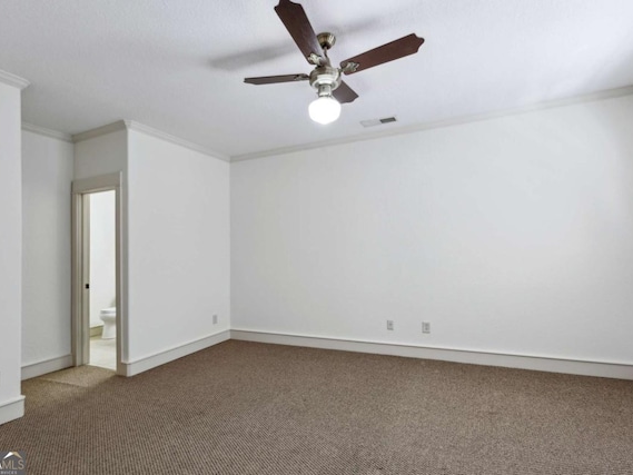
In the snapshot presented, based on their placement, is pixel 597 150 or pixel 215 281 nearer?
pixel 597 150

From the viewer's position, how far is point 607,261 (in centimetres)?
338

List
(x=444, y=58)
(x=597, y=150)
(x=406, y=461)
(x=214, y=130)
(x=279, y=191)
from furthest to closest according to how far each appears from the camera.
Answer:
(x=279, y=191), (x=214, y=130), (x=597, y=150), (x=444, y=58), (x=406, y=461)

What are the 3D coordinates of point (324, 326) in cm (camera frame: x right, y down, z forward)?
(9, 110, 457)

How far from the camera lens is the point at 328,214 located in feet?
15.0

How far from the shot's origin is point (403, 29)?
2308mm

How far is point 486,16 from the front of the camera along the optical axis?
220cm

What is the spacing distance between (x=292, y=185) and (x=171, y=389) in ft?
8.93

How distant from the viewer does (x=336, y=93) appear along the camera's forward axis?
263 cm

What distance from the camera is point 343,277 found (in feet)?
14.7

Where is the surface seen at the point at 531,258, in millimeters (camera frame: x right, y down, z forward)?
(2090, 206, 3637)

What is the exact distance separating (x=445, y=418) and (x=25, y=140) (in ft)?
15.1

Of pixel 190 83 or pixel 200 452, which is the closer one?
pixel 200 452

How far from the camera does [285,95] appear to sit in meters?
3.19

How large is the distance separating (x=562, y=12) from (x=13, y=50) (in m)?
3.44

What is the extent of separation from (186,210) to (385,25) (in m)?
3.12

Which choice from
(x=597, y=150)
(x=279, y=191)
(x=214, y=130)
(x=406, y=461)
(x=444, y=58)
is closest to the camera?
(x=406, y=461)

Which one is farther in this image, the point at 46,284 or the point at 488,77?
the point at 46,284

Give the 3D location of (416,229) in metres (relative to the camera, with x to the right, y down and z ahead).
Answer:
(1.11, -0.09, 4.12)

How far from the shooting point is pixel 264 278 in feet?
16.2

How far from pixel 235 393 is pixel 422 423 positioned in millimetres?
1555

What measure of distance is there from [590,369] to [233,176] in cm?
458

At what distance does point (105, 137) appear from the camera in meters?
3.90
